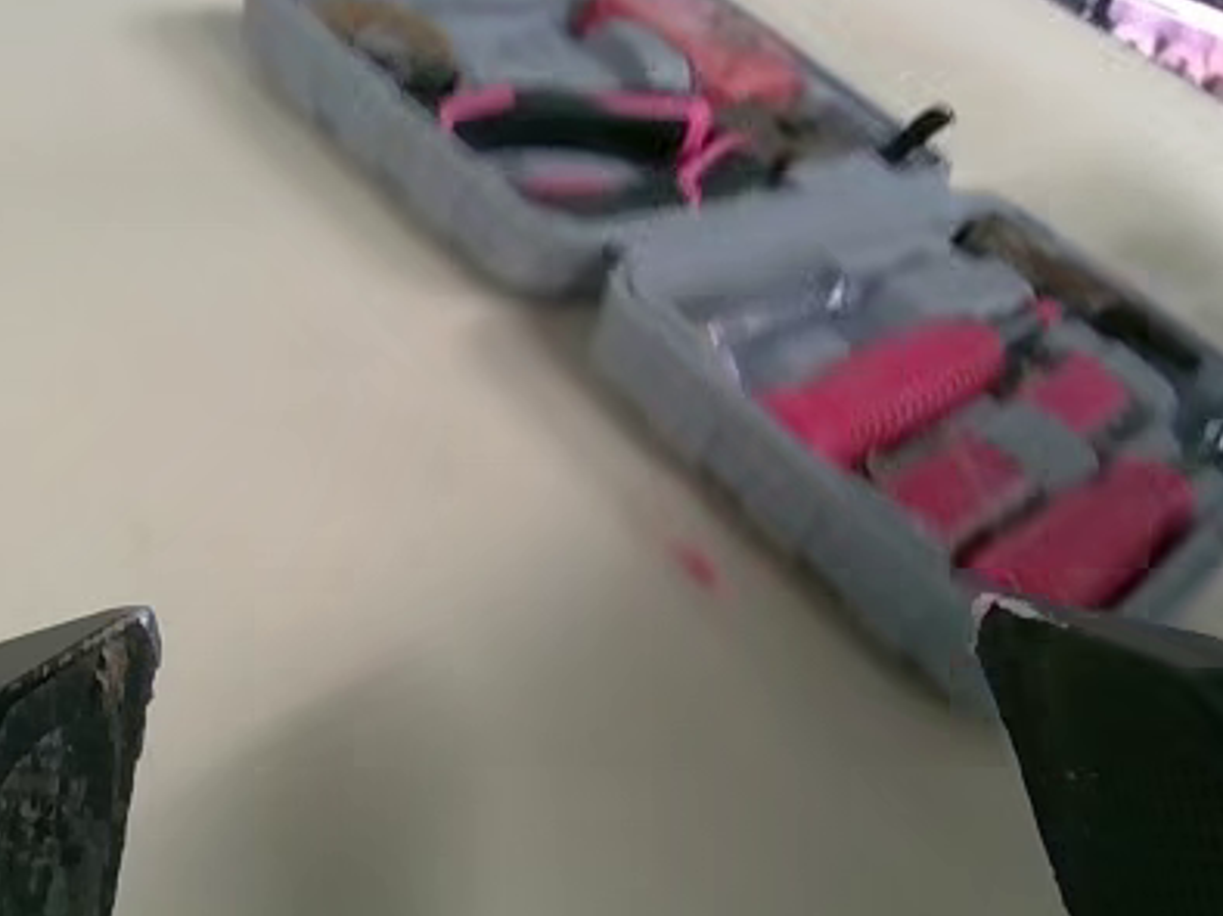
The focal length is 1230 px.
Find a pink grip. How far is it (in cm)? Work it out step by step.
Position in the image: (1106, 532)
Opposite edges: (1061, 499), (1123, 592)
Apparent size = √((1123 − 1061)² + (592 − 499)²) = 112 px
Actual size ≈ 2.2 cm
Distance = focal length × actual size / apparent size = 1230 × 2.2 / 112 = 24.2 cm
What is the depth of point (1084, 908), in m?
0.09
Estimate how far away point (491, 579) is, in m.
0.19
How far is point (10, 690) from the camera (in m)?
0.07
